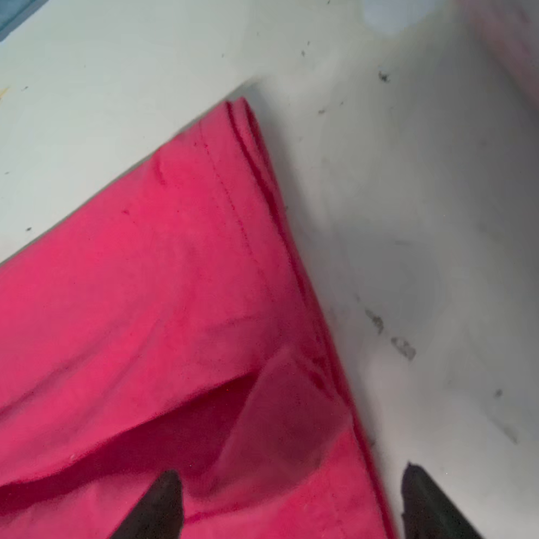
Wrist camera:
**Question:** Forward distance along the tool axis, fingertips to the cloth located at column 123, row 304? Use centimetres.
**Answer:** 7.7

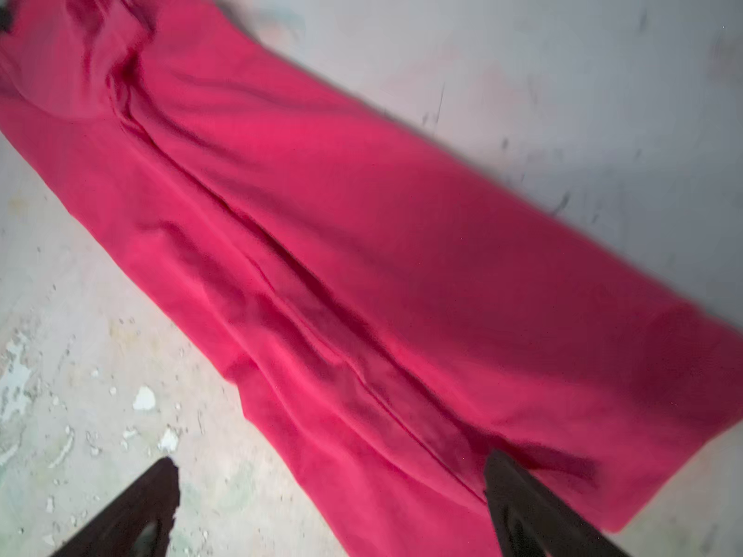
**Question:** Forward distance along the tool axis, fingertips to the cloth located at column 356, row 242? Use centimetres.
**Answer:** 11.9

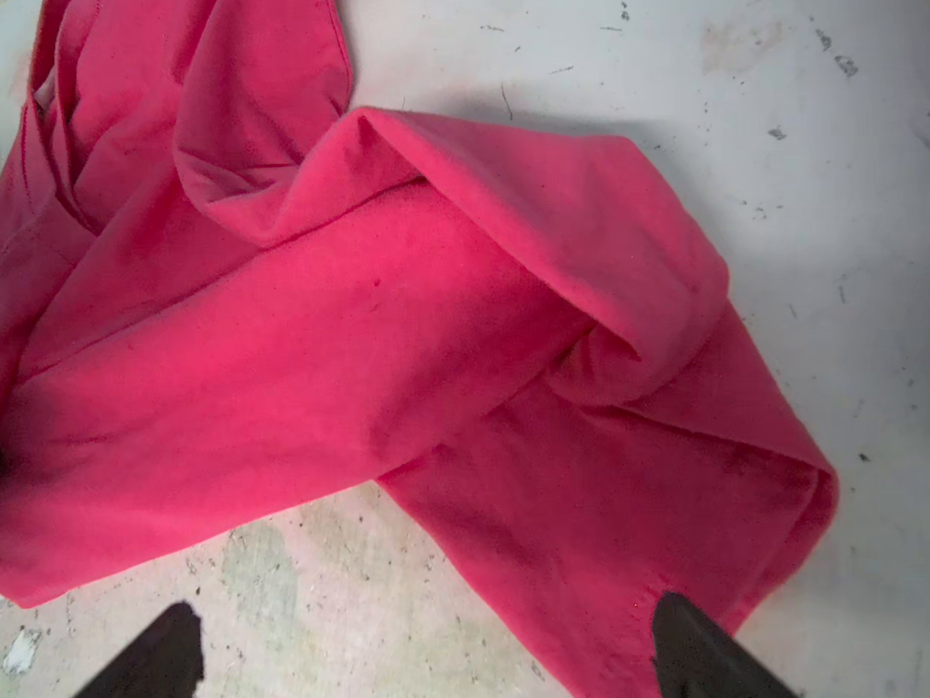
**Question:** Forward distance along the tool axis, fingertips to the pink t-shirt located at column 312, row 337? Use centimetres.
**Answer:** 10.1

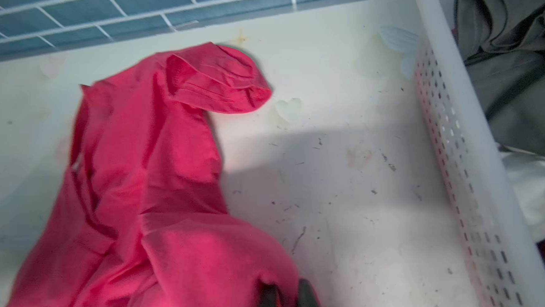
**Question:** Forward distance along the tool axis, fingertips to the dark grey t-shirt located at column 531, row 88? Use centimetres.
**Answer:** 9.5

